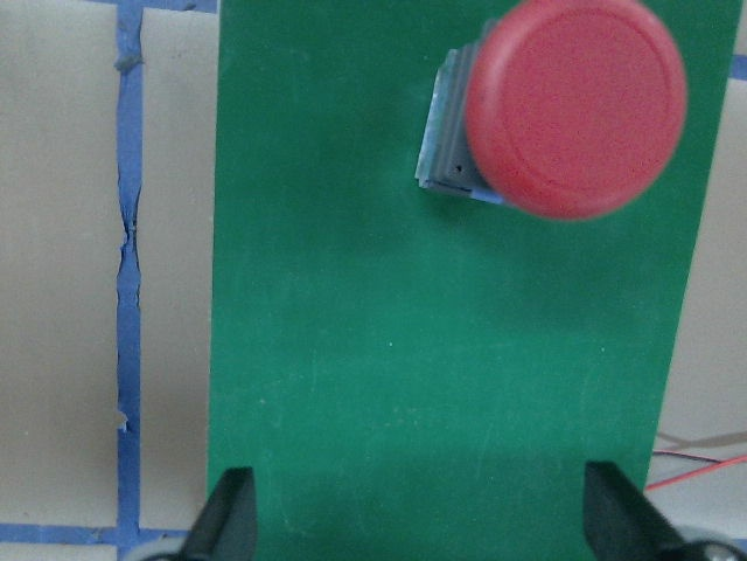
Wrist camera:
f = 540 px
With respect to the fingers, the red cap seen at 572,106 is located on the right.
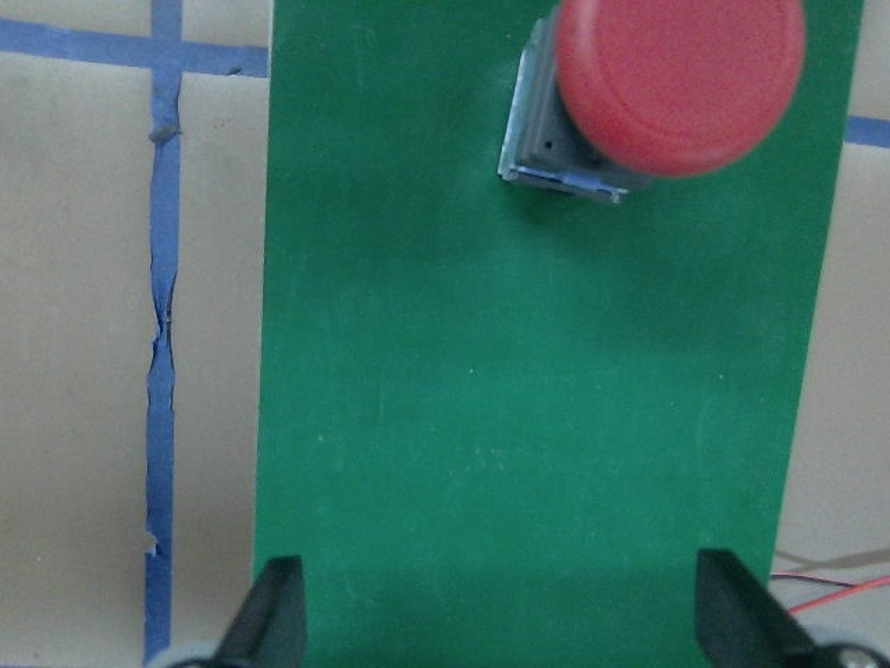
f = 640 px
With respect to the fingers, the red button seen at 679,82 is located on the right.
